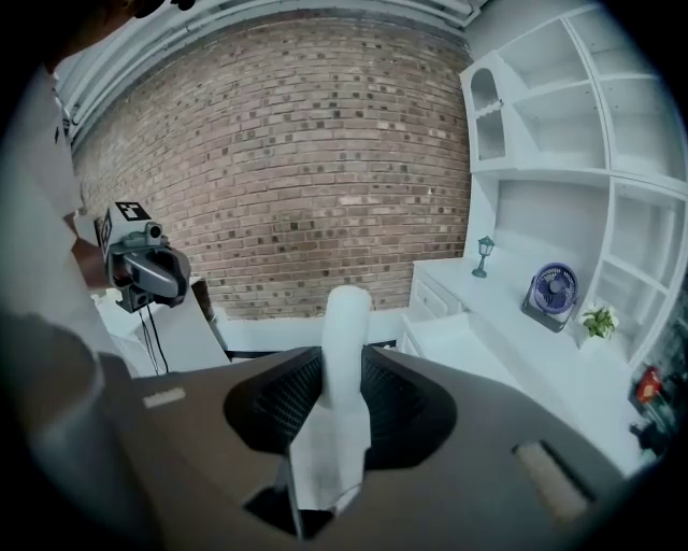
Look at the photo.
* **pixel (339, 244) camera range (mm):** 924
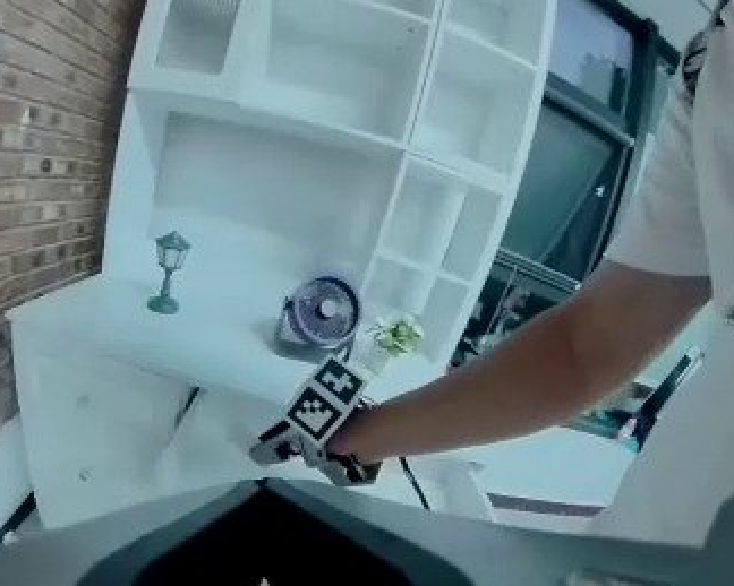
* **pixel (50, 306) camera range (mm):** 504
